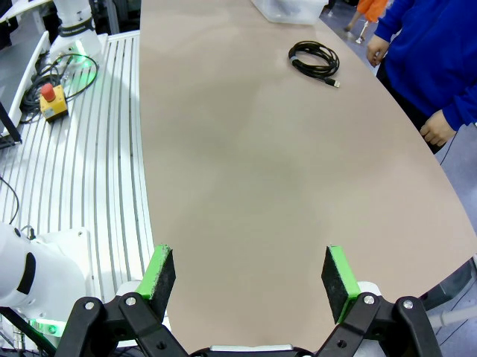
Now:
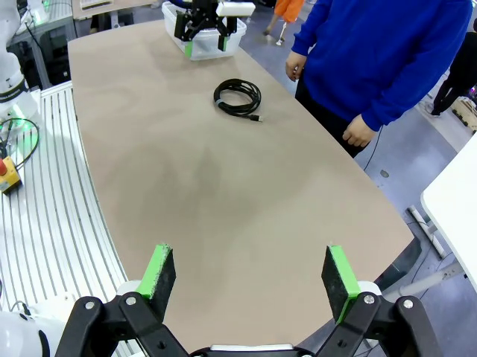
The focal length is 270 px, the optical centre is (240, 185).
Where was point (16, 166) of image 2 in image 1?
[67, 98]
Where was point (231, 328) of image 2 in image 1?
[257, 304]
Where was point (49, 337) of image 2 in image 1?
[40, 263]
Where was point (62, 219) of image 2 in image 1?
[100, 153]
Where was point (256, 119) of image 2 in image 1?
[332, 83]
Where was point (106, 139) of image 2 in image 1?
[164, 75]
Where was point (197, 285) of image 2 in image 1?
[230, 243]
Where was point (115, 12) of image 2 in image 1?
out of view
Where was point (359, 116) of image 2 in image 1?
[440, 111]
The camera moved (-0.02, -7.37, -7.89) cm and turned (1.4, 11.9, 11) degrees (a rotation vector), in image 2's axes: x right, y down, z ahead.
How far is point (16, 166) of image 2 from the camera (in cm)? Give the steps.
Match in image 1: (67, 98)
Lens distortion: too large to triangulate
Depth ≈ 63.0 cm
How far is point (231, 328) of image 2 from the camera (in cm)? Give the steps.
Match in image 1: (257, 304)
Lens distortion: too large to triangulate
Depth ≈ 40.0 cm
